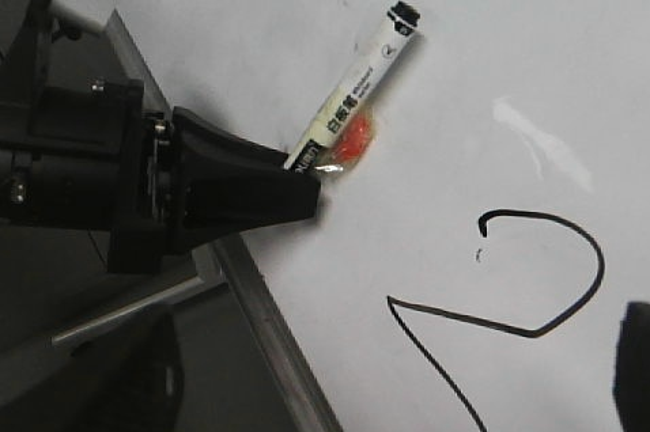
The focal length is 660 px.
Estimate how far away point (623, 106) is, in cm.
25.3
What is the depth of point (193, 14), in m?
0.482
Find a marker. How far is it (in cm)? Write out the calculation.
Position in the image: (377, 56)
Edges: (297, 171), (411, 7)
Size in pixels = √((411 - 297)² + (171 - 7)²) = 200 px
Physical size ≈ 9.8 cm
Distance from the camera = focal length × physical size / size in pixels = 660 × 9.8 / 200 = 32.3 cm
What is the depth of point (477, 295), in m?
0.278
